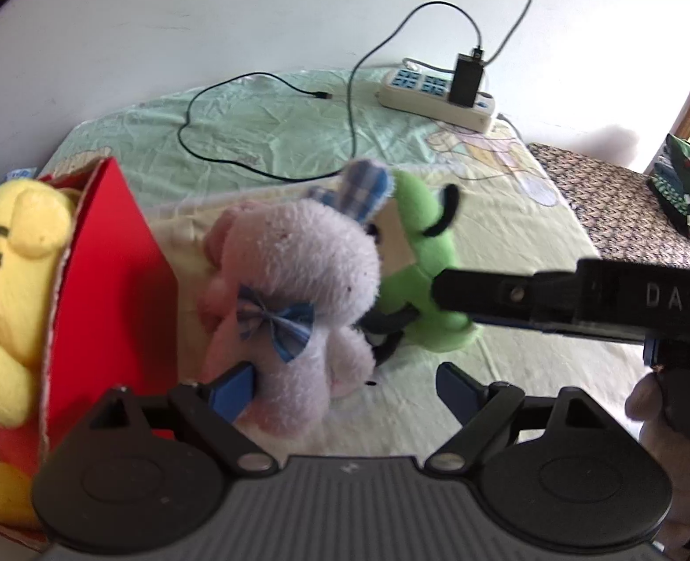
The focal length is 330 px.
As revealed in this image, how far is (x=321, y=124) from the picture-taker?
1.237ft

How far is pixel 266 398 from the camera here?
0.439 feet

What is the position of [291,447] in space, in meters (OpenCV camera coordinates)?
(-0.034, 0.104, 0.184)

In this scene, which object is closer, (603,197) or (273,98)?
(273,98)

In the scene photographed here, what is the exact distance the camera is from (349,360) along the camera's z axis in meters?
0.156

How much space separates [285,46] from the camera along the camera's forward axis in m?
0.437

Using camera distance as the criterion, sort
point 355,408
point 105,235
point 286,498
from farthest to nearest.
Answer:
1. point 355,408
2. point 105,235
3. point 286,498

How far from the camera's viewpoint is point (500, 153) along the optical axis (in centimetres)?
36.9

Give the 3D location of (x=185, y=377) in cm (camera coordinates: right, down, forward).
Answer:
(-11.3, 6.7, 20.4)

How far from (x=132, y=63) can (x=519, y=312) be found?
63.7cm

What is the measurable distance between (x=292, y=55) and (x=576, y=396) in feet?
1.912

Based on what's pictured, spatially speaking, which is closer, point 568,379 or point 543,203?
point 568,379

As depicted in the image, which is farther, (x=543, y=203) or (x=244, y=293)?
(x=543, y=203)

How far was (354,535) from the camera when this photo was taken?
4.0 centimetres

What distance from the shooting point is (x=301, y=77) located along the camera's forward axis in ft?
1.510

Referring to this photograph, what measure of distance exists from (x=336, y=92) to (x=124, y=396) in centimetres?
47.6

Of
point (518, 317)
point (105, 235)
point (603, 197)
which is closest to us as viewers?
point (518, 317)

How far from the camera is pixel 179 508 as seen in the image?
43mm

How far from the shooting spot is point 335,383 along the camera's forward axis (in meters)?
0.157

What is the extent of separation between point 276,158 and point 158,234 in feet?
0.486

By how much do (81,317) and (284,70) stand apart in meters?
0.529

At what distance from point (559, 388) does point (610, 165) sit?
2.686ft

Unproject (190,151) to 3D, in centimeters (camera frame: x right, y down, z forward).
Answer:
(-18.8, -15.7, 34.5)
